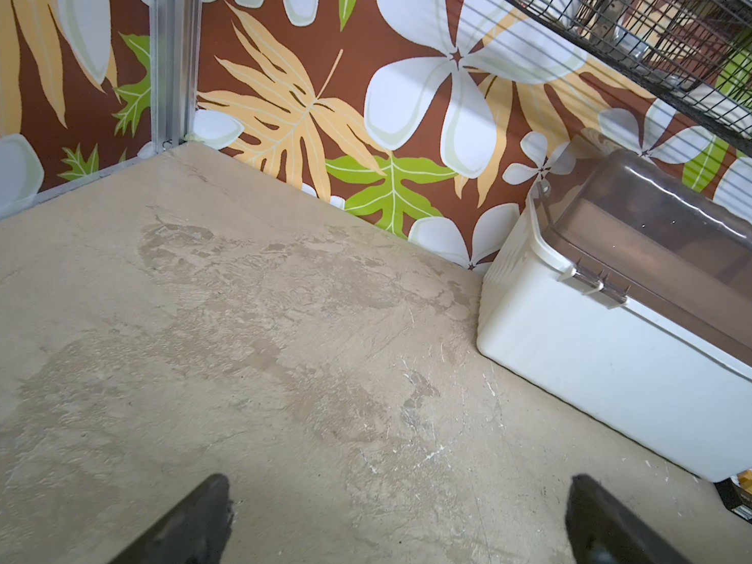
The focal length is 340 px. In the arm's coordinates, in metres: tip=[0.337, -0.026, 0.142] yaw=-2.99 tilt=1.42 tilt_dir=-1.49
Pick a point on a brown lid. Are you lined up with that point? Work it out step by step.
Brown lid: pixel (694, 261)
Where the gripper would land if lowered straight down: below the picture
Offset right in the picture ≈ 0.242 m
Offset up in the picture ≈ 0.196 m
Picture right, in the arm's axes = (cos(yaw), sin(yaw)) = (cos(-2.99), sin(-2.99)) = (-0.989, -0.151)
Picture up, in the arm's axes = (-sin(yaw), cos(yaw)) = (0.151, -0.989)
Move = offset right × picture right + offset up × picture up = 0.242 × (-0.989, -0.151) + 0.196 × (0.151, -0.989) = (-0.210, -0.230) m
New position = tip + move = (0.337, -0.026) + (-0.210, -0.230) = (0.127, -0.256) m
Distance to move = √((-0.210)² + (-0.230)²) = 0.311 m
Lined up (within 0.02 m)? 0.311 ≥ 0.02, so no
